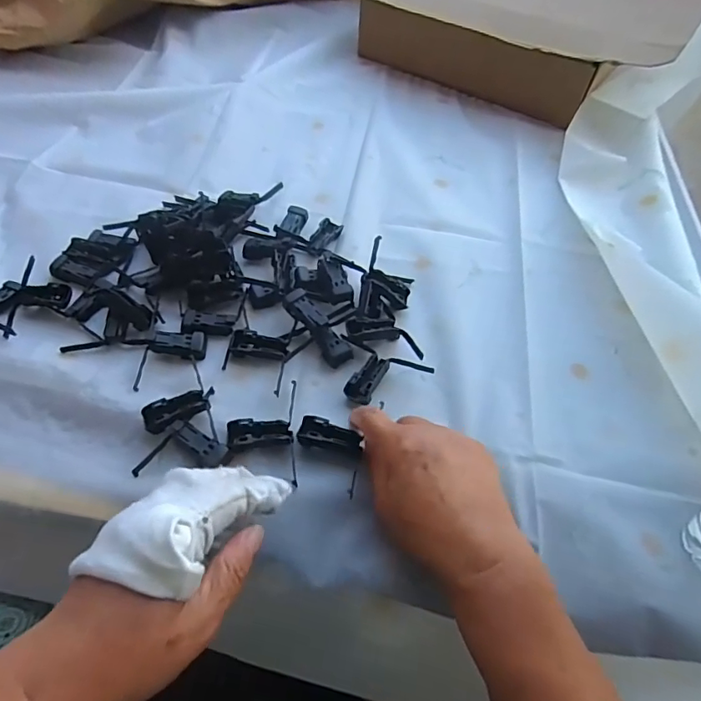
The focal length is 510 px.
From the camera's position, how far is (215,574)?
256 millimetres

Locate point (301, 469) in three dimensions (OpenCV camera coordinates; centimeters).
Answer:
(-3.6, 8.5, 36.4)

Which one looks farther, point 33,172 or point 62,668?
point 33,172

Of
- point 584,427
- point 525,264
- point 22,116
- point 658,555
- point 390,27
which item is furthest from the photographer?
point 390,27

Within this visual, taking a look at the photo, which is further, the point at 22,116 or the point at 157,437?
the point at 22,116

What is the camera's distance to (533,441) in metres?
0.381

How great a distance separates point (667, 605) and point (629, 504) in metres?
0.060

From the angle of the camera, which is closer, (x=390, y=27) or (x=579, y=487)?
(x=579, y=487)

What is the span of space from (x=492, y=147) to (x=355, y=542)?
19.15 inches

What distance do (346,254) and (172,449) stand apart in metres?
0.242

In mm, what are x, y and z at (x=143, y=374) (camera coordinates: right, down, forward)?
(-169, 19, 401)

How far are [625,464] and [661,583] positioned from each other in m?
0.080

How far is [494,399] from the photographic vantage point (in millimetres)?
406

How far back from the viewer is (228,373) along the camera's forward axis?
409 mm

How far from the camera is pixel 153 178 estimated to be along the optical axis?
53.1cm

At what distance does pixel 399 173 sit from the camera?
1.875 feet

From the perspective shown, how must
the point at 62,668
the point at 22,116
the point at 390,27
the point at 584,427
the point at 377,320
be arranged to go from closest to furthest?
the point at 62,668
the point at 584,427
the point at 377,320
the point at 22,116
the point at 390,27

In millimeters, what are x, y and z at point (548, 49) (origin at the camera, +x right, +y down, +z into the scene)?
(229, -351, 591)

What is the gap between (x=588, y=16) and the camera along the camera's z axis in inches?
22.09

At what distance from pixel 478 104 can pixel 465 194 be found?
0.186 meters

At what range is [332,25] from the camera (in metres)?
0.772

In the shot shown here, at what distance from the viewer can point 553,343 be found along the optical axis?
43.6 cm

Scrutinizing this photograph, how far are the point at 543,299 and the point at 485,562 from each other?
0.853 feet
